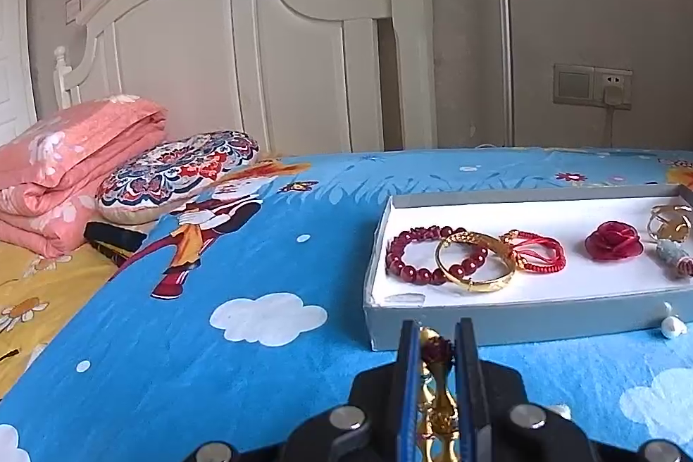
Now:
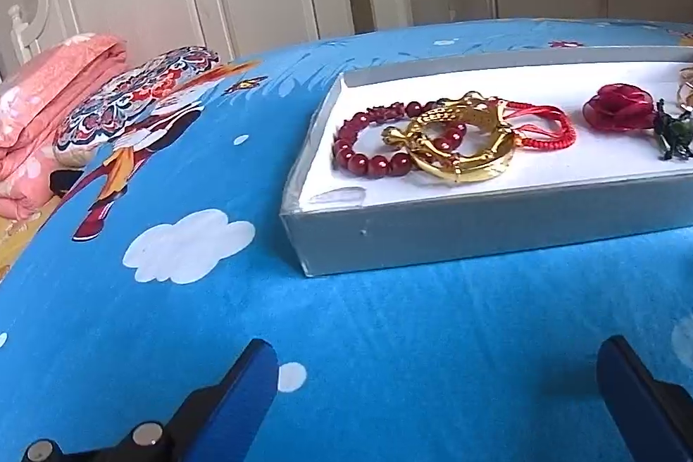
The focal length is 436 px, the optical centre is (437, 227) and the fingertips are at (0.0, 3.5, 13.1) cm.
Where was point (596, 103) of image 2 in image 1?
[595, 238]
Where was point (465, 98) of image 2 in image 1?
[486, 228]
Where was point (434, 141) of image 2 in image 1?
[464, 262]
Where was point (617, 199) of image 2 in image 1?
[591, 310]
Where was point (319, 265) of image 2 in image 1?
[383, 343]
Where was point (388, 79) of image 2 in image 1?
[426, 205]
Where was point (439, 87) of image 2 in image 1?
[466, 216]
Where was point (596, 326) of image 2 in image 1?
[568, 391]
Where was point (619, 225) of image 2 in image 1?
[591, 328]
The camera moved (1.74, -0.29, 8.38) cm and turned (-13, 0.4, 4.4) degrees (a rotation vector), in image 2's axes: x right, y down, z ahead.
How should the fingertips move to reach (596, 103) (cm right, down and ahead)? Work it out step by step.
Match in image 1: (595, 238)
Lens distortion: too large to triangulate
Estimated depth ≈ 24.1 cm
Right of the camera ≈ 9.5 cm
Down from the camera ≈ -7.4 cm
From the fingertips = (right, down, depth) − fingertips = (9.5, -7.4, 24.1) − (0.0, 3.5, 13.1) = (9.5, -10.9, 11.0) cm
Is that point where the fingertips would close? no
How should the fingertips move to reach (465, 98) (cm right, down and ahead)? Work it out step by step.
Match in image 1: (486, 228)
Lens distortion: too large to triangulate
Estimated depth ≈ 24.6 cm
Right of the camera ≈ 1.6 cm
Down from the camera ≈ -7.6 cm
From the fingertips = (right, down, depth) − fingertips = (1.6, -7.6, 24.6) − (0.0, 3.5, 13.1) = (1.6, -11.1, 11.5) cm
Is that point where the fingertips would close? no
